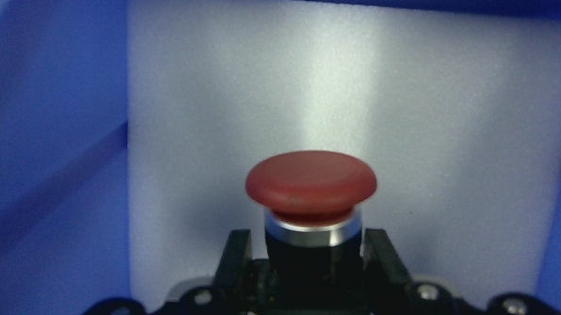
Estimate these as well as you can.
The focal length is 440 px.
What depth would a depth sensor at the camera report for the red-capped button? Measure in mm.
133

